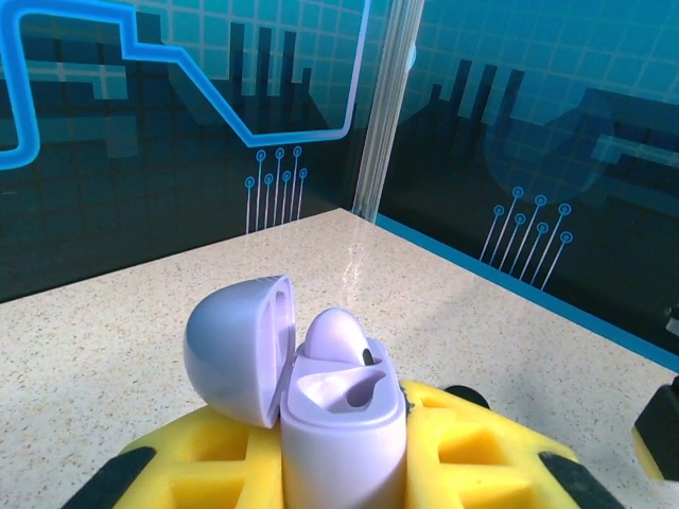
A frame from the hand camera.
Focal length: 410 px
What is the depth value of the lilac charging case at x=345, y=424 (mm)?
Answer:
57 mm
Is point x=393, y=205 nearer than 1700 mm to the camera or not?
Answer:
yep
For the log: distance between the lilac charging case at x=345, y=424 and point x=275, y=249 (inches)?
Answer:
23 in
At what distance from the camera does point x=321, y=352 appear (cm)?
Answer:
8 cm
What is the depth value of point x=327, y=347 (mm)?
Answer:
79 mm
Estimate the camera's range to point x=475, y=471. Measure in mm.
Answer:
56 mm
